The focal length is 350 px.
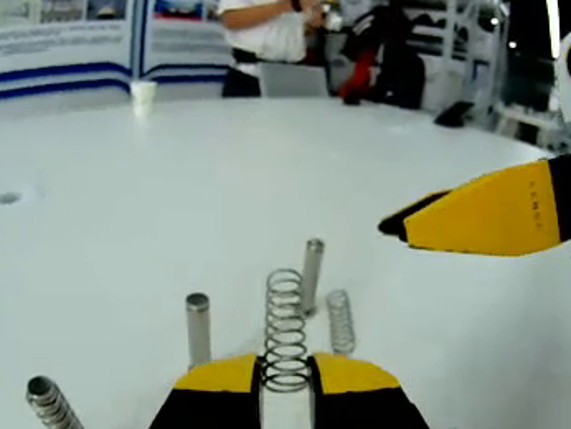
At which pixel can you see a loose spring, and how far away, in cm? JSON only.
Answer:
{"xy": [342, 317], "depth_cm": 23.3}

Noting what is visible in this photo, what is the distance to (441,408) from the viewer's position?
0.171 metres

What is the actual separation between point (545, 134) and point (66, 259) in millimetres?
5615

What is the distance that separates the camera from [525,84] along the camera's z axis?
403.3cm

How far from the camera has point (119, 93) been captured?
6.459 ft

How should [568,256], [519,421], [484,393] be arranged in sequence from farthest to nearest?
1. [568,256]
2. [484,393]
3. [519,421]

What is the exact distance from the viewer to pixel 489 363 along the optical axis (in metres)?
0.202

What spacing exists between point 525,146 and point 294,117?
0.995 m

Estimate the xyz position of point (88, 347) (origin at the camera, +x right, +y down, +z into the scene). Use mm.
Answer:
(-123, 86, 184)

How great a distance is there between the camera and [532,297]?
0.273 m

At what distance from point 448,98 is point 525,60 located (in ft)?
10.642

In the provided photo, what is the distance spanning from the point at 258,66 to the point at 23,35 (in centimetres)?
139.1

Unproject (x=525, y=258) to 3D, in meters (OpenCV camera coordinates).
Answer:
(0.286, 0.057, 0.344)

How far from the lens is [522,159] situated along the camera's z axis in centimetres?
91.0

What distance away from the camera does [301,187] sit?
480 mm

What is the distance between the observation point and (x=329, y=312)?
0.797 feet

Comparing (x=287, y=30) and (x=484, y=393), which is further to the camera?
(x=287, y=30)

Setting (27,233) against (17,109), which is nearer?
(27,233)
